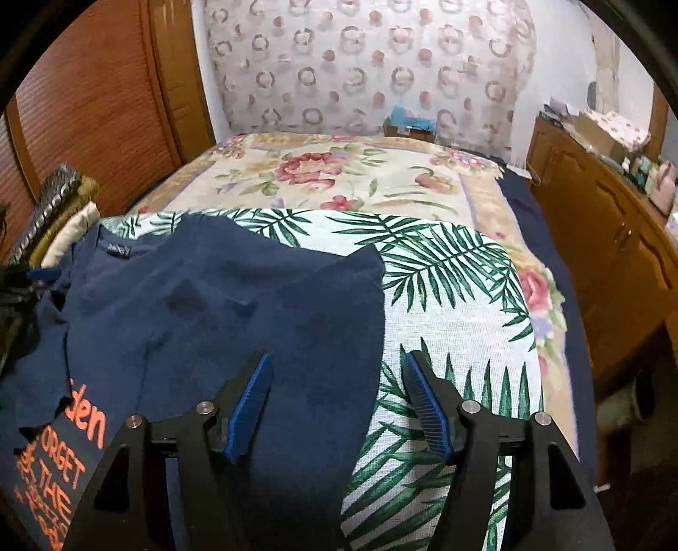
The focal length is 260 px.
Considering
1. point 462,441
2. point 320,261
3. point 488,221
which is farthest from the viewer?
point 488,221

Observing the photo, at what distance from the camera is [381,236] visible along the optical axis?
18.5 cm

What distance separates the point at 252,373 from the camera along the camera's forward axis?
9.3 cm

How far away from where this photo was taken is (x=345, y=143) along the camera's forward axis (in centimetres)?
98.7

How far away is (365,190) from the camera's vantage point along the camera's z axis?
0.718 meters

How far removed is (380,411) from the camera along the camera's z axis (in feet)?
0.349

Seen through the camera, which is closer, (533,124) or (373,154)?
(373,154)

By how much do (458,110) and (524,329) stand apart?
1.702 metres

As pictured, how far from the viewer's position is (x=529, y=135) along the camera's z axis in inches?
46.92

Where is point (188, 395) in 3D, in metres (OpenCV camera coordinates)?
(-0.071, 0.049, 0.103)

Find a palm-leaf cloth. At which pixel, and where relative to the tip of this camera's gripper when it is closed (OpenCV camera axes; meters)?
(457,296), offset (0.069, -0.032, 0.019)

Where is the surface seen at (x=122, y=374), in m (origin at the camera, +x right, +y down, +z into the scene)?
(-0.122, 0.048, 0.107)

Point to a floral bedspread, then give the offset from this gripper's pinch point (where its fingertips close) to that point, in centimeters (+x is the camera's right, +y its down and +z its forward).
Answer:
[339,178], offset (-0.2, -38.3, 64.8)

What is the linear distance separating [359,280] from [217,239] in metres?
0.105

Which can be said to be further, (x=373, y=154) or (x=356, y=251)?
(x=373, y=154)

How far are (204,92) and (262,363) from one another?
2.269 metres

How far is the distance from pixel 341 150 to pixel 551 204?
47.08 inches

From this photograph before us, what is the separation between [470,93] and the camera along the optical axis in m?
1.127

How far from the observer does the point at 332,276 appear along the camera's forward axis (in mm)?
149
